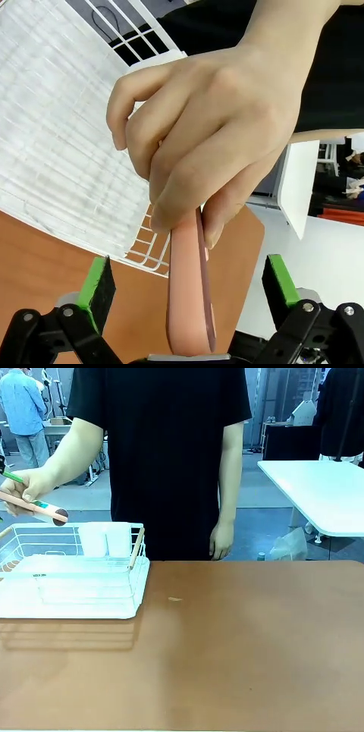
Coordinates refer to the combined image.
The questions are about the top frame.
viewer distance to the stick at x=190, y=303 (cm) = 9.7
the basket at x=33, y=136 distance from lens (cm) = 35.6
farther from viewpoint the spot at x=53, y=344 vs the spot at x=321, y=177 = spot at x=321, y=177
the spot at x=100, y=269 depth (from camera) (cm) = 12.1
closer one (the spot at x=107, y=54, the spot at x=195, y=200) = spot at x=195, y=200
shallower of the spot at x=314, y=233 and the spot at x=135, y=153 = spot at x=135, y=153
